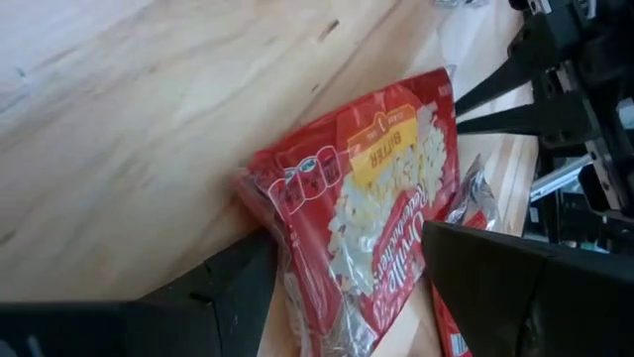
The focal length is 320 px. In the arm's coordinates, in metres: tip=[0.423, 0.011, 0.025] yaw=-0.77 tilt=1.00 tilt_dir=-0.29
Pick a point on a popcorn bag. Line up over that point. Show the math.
Popcorn bag: at (344, 186)
Going straight down, the gripper lands at: (335, 236)
Error right in the image ≈ 0.005 m
Error up in the image ≈ 0.018 m
Image right, in the arm's axes = (cos(yaw), sin(yaw)) = (cos(-0.77), sin(-0.77)) = (0.718, -0.696)
Image up, in the arm's axes = (-sin(yaw), cos(yaw)) = (0.696, 0.718)
Move = error right × image right + error up × image up = 0.005 × (0.718, -0.696) + 0.018 × (0.696, 0.718) = (0.016, 0.009) m
Goal = tip + move = (0.423, 0.011) + (0.016, 0.009) = (0.439, 0.020) m
Distance to move = √(0.016² + 0.009²) = 0.018 m
Lined up before the move (within 0.02 m)? 0.018 < 0.02, so yes
